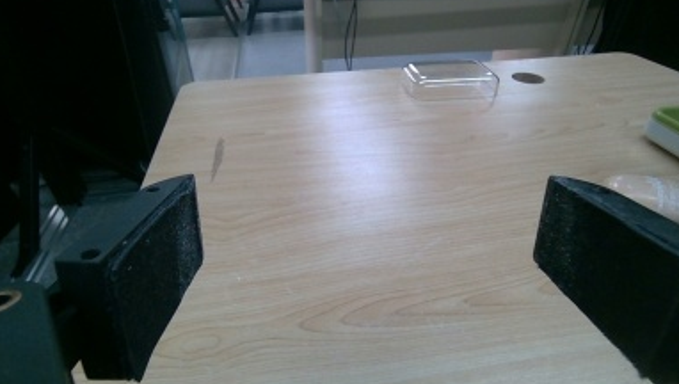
Prompt: Which is closer to the camera if you compare the soap at pixel (658, 192) and the point at (208, 111)?
Response: the soap at pixel (658, 192)

Prompt: distance camera the point at (315, 84)
Response: 59.3 centimeters

Prompt: How far into the scene is the point at (162, 251), counting from the camera?
Response: 7.6 centimeters

